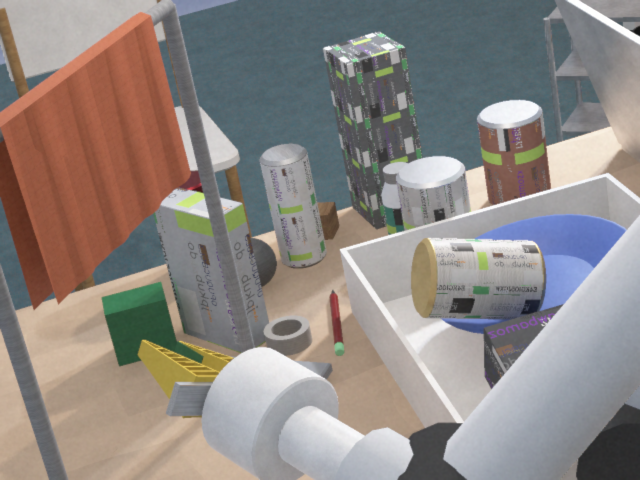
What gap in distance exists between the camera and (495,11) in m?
5.204

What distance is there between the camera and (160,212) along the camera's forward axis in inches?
56.27

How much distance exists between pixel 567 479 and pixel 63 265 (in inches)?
17.01

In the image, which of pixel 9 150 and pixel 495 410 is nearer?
pixel 495 410

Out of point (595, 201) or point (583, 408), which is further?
point (595, 201)

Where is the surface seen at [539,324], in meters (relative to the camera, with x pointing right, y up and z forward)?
(0.192, -0.074, 1.236)

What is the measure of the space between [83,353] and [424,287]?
0.416 m

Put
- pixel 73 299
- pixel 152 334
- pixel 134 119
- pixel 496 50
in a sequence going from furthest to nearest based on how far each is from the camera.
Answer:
pixel 496 50 → pixel 73 299 → pixel 152 334 → pixel 134 119

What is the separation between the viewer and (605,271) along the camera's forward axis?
87.2 centimetres

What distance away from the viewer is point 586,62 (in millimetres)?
1646

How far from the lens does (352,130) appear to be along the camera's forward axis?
160.7cm

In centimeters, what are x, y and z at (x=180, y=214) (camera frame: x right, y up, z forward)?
(-13.9, 2.5, 140.6)

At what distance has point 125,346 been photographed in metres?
1.457

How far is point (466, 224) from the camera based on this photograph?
4.817 ft

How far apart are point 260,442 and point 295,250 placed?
651 millimetres

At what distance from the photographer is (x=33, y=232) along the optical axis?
1080 mm

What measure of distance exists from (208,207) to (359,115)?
323mm

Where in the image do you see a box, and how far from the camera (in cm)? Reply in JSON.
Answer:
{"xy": [205, 269], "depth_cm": 142.0}
